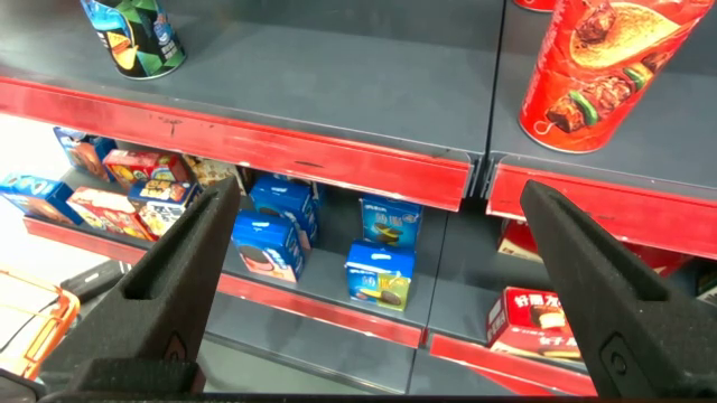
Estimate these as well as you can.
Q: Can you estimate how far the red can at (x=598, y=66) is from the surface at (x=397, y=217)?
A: Approximately 39.8 centimetres.
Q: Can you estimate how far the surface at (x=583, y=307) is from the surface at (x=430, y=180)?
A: Approximately 19.6 centimetres.
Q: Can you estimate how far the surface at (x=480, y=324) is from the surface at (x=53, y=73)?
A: Approximately 65.2 centimetres.
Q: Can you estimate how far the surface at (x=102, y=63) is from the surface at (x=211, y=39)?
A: Approximately 10.6 centimetres.
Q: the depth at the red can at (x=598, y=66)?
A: Approximately 22.1 centimetres.
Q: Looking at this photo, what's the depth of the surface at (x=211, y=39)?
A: Approximately 38.1 centimetres.
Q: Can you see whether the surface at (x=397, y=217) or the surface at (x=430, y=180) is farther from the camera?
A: The surface at (x=397, y=217).
